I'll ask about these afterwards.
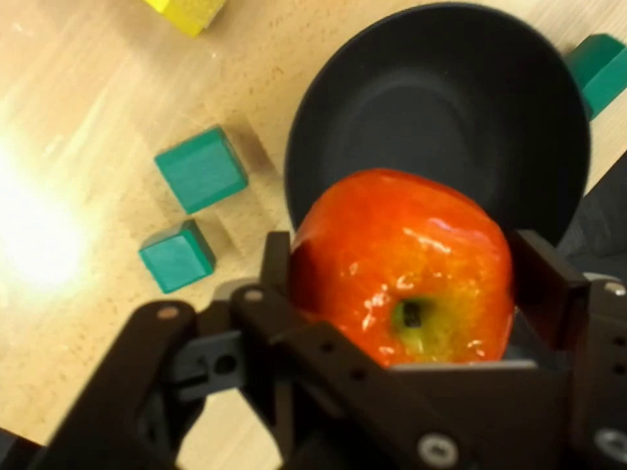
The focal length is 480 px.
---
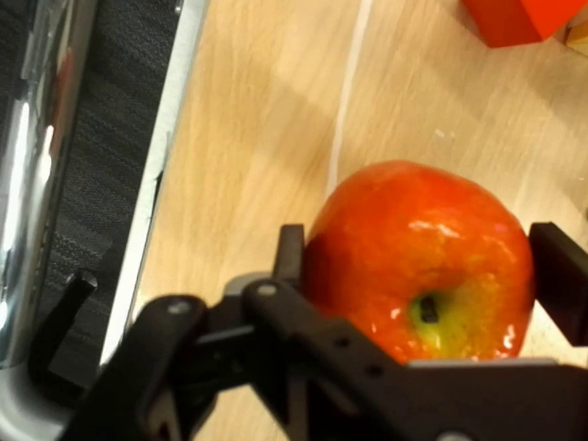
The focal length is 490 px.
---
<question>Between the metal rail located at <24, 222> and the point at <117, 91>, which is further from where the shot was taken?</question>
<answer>point at <117, 91></answer>
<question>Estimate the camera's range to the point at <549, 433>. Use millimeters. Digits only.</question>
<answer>72</answer>
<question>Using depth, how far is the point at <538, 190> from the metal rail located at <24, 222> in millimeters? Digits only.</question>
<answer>230</answer>
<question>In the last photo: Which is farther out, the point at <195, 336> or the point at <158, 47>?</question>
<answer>point at <158, 47></answer>
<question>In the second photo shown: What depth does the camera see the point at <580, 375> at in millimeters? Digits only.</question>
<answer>85</answer>
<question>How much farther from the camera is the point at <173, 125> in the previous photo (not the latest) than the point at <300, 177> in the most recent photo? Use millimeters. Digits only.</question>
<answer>86</answer>
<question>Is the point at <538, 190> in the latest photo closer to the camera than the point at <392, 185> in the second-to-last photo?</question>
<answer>no</answer>
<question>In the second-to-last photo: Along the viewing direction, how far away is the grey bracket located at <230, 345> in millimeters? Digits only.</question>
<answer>108</answer>
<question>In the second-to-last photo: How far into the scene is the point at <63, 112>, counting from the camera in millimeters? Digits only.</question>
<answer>281</answer>
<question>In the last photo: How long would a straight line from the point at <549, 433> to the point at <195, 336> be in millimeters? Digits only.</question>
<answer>70</answer>
